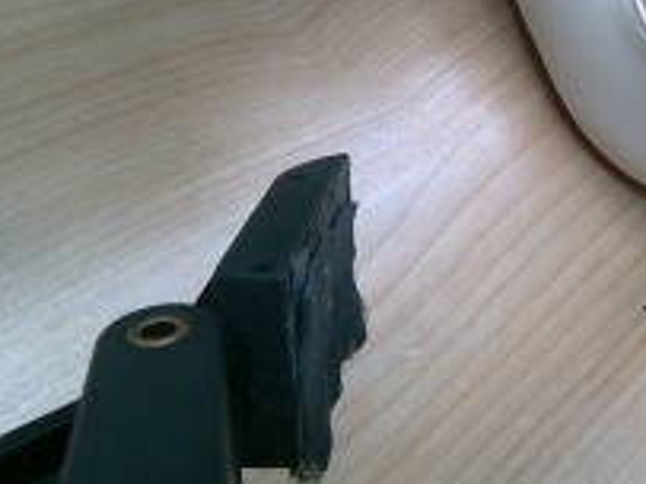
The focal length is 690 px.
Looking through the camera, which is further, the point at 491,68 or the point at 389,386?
the point at 491,68

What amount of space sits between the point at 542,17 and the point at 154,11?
3.89 inches

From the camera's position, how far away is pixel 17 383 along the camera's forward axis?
0.473ft

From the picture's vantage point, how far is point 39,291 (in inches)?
5.91

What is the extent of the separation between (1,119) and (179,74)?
38mm

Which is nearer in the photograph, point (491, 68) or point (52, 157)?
point (52, 157)

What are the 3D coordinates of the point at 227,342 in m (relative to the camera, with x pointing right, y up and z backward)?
(-0.010, -0.011, -0.078)

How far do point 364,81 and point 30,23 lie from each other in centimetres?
7.8

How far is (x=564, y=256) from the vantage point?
0.17 metres

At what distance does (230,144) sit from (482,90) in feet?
0.23

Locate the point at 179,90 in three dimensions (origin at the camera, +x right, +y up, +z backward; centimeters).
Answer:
(-3.3, 3.6, -16.9)

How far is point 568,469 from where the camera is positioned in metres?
0.15

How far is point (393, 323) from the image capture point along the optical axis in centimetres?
16.0

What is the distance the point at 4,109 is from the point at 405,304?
97 millimetres

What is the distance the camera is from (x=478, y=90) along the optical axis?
18.4 centimetres

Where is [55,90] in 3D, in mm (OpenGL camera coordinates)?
(-58, 34, -164)

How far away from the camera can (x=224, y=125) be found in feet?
0.55

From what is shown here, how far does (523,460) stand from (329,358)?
3.39 inches

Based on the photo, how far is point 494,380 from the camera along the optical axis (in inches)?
6.27

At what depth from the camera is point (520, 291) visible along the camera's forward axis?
16.7 centimetres
